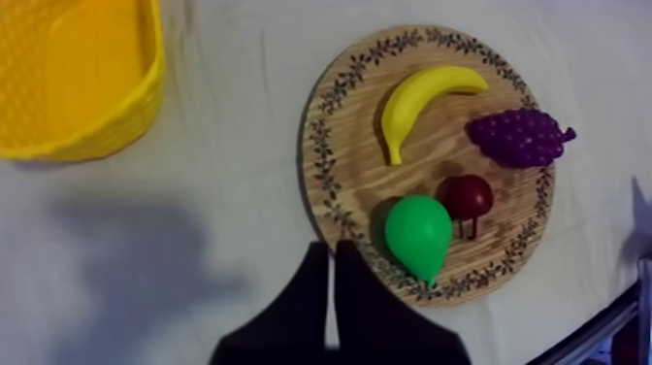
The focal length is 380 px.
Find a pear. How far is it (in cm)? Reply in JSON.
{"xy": [419, 237], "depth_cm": 34.3}
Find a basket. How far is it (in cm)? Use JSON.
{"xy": [77, 77], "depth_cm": 34.1}
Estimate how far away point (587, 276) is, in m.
0.438
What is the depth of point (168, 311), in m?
0.343
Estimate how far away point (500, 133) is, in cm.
39.7
